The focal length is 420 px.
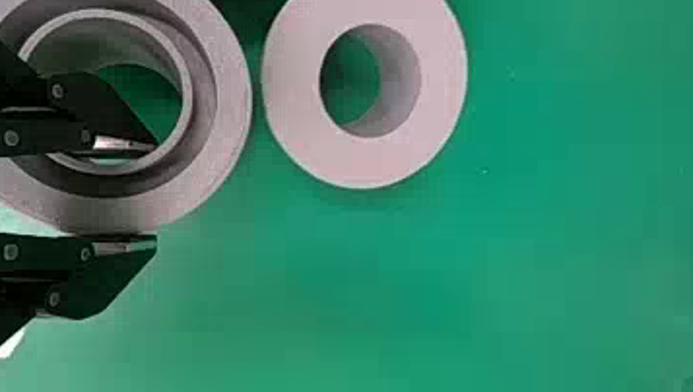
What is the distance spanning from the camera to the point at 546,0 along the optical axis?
269mm

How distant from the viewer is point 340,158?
20.7 cm

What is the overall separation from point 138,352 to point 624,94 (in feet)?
1.217

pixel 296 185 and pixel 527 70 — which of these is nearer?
pixel 296 185

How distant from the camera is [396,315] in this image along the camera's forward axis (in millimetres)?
299

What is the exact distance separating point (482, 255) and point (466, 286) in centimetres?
2.6

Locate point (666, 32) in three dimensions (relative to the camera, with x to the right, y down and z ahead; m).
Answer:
(0.225, -0.116, 0.304)

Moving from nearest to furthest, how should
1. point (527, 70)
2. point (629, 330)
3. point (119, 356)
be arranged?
point (119, 356) → point (527, 70) → point (629, 330)

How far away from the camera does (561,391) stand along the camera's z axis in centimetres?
37.6

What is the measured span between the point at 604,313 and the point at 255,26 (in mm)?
359

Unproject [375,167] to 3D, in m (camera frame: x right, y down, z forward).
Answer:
(0.014, -0.014, 0.213)

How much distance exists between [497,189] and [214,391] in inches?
9.27

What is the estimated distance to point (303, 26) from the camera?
18.7 cm

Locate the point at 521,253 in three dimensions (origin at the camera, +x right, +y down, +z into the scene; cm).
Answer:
(13.0, 4.3, 31.8)

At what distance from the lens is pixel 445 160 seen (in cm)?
27.7

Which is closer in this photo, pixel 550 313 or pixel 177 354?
pixel 177 354

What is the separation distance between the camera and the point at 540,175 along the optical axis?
30.4 centimetres

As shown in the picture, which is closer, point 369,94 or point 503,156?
point 369,94

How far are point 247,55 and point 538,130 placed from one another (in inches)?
7.87

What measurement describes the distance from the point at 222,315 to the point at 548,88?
10.26 inches

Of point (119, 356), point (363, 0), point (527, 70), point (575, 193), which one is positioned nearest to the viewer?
point (363, 0)

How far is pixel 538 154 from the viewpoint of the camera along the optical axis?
0.298 metres

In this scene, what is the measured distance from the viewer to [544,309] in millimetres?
341
